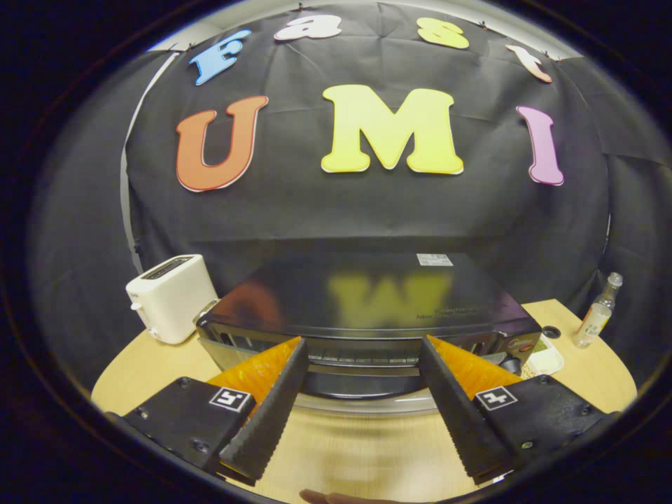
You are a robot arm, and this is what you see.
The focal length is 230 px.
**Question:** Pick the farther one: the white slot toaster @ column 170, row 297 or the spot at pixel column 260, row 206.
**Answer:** spot at pixel column 260, row 206

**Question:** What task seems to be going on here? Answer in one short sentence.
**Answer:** The gripper seems to be reaching toward the black appliance on the table, perhaps to open it.

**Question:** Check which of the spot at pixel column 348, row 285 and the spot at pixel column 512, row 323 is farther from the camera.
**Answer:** spot at pixel column 348, row 285

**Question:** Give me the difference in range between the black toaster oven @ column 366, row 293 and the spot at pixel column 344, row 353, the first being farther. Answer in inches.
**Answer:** 2.5

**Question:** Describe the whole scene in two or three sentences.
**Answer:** A fisheye camera looks past two gripper fingers at a glossy black appliance on a light wooden table. A white toaster stands to the left and a clear bottle with a label stands to the right. Behind them, colorful letters reading "Fast UMI" hang on a black curtain.

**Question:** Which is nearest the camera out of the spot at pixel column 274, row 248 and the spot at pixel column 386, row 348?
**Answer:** spot at pixel column 386, row 348

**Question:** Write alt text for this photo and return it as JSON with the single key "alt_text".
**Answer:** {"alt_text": "Fisheye view of a two-fingered gripper in front of a black appliance on a wooden table, with colorful letters on a black curtain behind it."}

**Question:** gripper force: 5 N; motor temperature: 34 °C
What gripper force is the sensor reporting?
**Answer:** The gripper force is 5 N.

